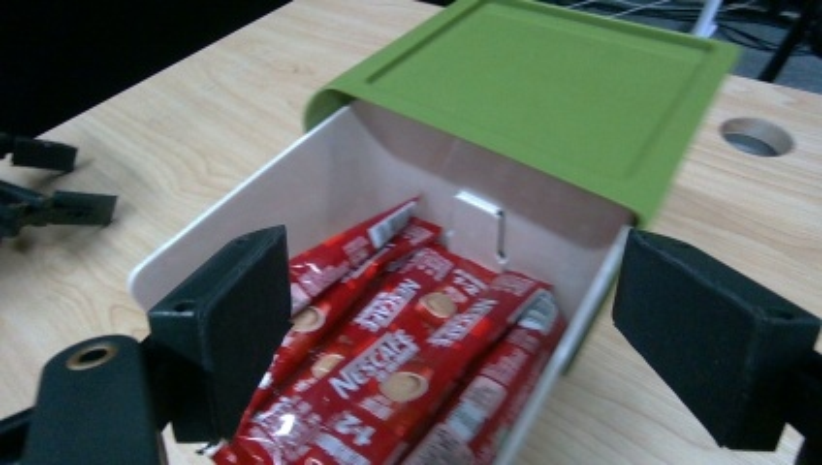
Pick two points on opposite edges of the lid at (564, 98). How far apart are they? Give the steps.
True span ~ 13.7 cm
Opposite edges: (385, 47), (693, 135)
Span in the image = sqrt((693 - 385)**2 + (135 - 47)**2) = 320 px
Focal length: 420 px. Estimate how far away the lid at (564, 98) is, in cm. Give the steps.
Depth = focal length * true span / span in the image = 420 * 13.7 / 320 = 18.0 cm
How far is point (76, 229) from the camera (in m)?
0.322
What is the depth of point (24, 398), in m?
0.238
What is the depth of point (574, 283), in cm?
19.8
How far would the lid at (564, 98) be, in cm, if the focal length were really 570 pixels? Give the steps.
Depth = focal length * true span / span in the image = 570 * 13.7 / 320 = 24.4 cm
